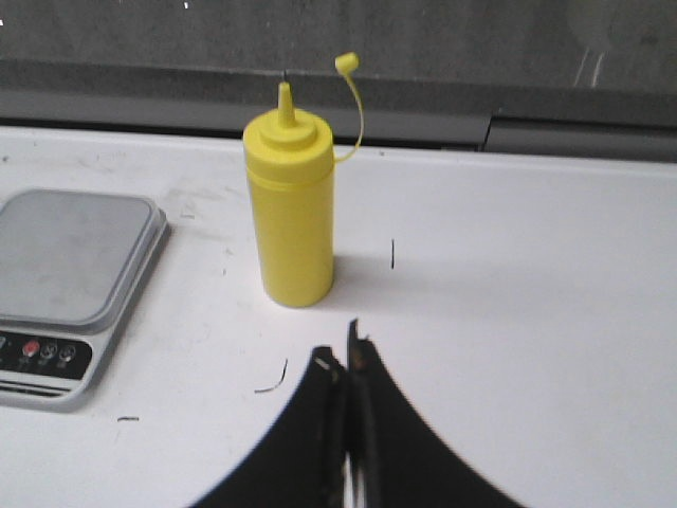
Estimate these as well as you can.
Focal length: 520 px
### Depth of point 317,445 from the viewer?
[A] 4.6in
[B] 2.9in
[B] 2.9in

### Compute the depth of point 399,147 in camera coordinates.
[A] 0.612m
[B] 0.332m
[A] 0.612m

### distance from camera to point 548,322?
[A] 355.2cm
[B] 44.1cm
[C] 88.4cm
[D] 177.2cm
[B] 44.1cm

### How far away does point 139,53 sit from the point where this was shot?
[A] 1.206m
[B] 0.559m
[B] 0.559m

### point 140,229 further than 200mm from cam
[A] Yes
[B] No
[A] Yes

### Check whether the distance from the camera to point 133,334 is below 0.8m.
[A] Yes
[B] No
[A] Yes

